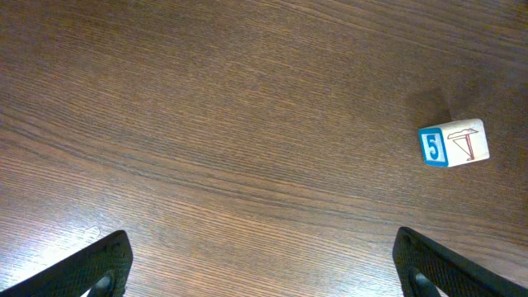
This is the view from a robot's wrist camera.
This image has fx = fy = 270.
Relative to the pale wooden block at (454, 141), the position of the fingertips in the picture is lower.
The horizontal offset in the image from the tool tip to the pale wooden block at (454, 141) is 5.5 inches to the right.
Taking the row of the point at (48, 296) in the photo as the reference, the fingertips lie above it.
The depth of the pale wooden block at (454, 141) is 7.6 inches.
